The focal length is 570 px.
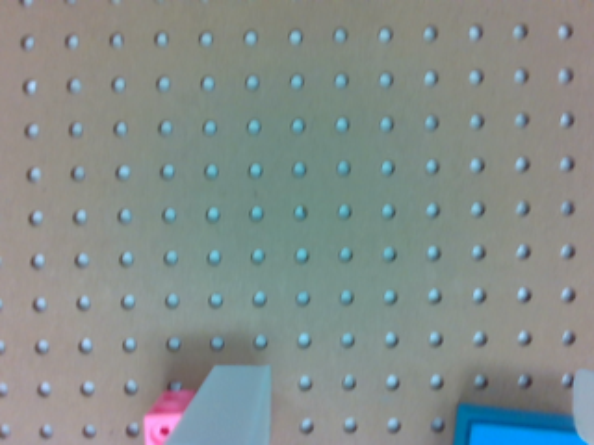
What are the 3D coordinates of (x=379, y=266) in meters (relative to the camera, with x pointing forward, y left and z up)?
(0.328, -0.047, -0.026)

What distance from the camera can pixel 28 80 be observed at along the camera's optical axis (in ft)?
1.07

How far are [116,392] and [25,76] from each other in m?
0.19

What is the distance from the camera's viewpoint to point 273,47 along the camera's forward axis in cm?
32.3

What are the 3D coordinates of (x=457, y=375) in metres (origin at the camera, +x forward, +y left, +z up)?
(0.330, -0.092, -0.089)

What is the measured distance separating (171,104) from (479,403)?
0.25 metres

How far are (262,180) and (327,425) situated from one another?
0.483 ft

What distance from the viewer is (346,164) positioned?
1.069 ft

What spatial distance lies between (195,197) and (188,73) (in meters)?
0.07

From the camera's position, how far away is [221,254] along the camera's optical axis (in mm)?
328

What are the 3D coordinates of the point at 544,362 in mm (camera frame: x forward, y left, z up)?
(329, -141, -81)

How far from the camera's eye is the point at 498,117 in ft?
1.06

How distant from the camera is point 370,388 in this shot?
0.33m

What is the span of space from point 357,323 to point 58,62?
22.6cm

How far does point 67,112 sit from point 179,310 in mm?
130

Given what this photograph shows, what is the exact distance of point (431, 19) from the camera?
322mm

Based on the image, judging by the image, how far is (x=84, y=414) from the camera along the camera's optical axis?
333 mm

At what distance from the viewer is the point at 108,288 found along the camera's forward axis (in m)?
0.33
